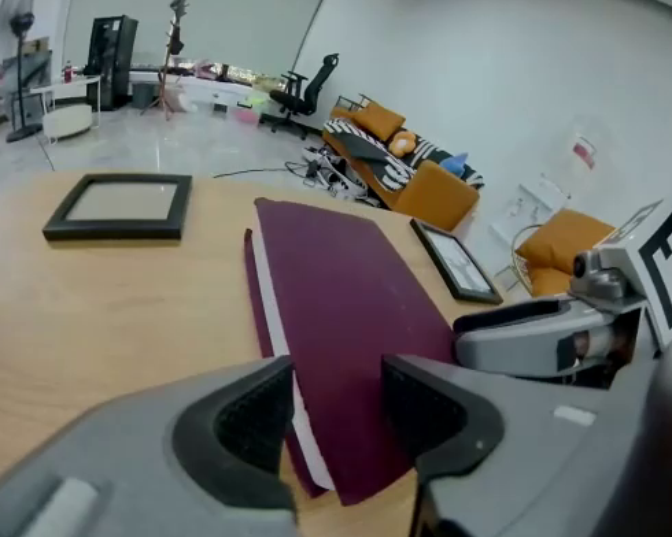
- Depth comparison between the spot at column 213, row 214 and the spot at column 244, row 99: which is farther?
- the spot at column 244, row 99
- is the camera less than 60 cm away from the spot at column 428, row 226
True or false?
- true
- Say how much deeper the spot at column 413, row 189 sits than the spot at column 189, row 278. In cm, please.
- 93.4 cm
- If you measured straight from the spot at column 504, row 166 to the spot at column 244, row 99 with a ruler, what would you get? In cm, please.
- 297.2 cm
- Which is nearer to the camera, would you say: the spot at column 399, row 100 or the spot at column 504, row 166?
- the spot at column 504, row 166
